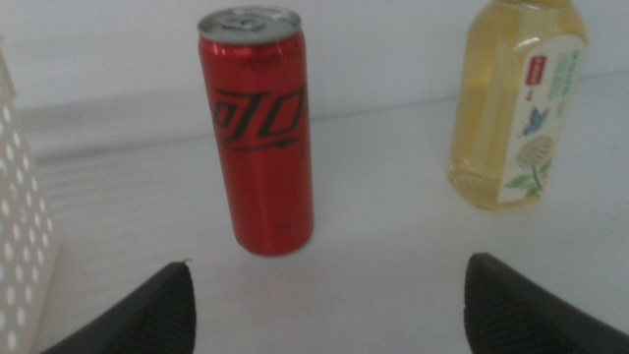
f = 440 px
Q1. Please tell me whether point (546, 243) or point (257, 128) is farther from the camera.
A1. point (546, 243)

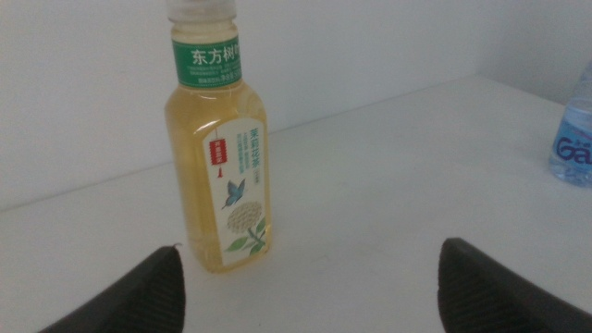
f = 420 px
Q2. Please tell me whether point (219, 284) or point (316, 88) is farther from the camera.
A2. point (316, 88)

